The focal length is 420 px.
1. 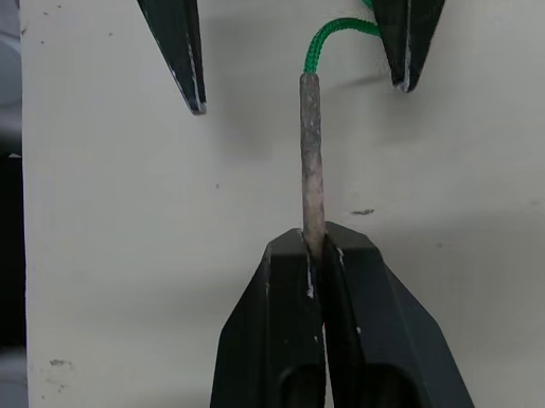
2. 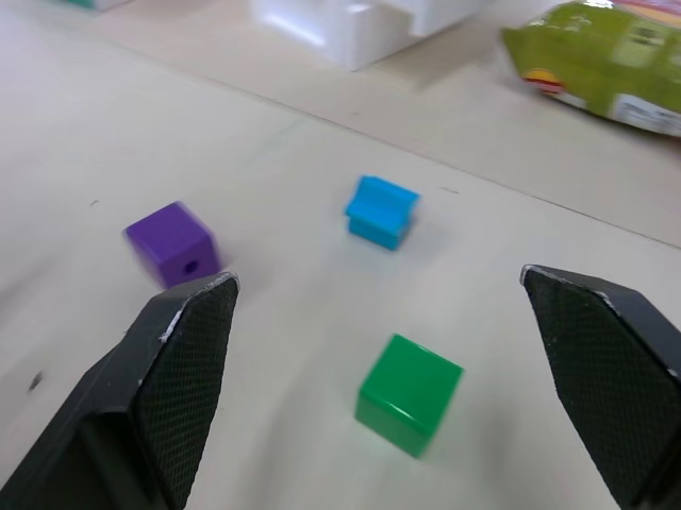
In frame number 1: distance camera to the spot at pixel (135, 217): 0.13 m.
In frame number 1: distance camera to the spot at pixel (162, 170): 0.13 m.
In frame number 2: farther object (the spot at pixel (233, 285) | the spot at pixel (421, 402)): The spot at pixel (421, 402).
